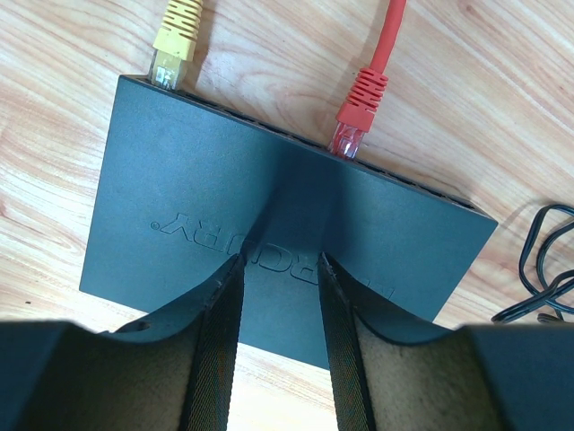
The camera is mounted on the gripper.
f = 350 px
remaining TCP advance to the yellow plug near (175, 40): 4.9 centimeters
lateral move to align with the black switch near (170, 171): 4.3 centimeters to the left
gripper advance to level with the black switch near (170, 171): 1.9 centimeters
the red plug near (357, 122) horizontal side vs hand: right
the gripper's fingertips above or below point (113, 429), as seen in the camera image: above
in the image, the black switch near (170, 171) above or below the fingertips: above
